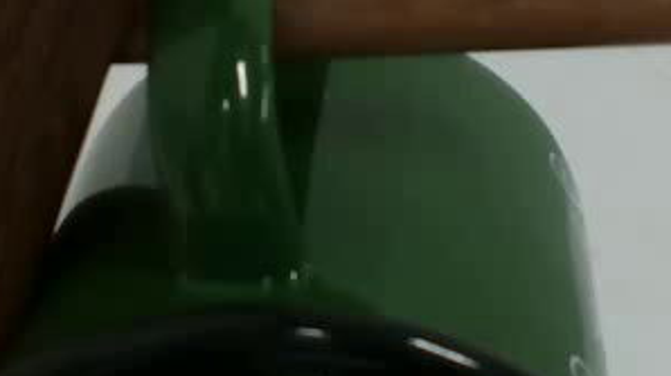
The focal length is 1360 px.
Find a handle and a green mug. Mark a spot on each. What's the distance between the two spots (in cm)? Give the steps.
Handle: at (212, 109), depth ~ 14.0 cm
Green mug: at (368, 210), depth ~ 15.4 cm
Gap across the image ~ 1.9 cm
Depth gap = 15.4 - 14.0 = 1.4 cm
Straight-line distance = sqrt(gap across the image**2 + depth gap**2) = sqrt(1.9**2 + 1.4**2) = 2.4 cm
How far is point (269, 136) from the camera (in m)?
0.142
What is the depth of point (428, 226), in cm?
15.5
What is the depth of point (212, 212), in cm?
14.1
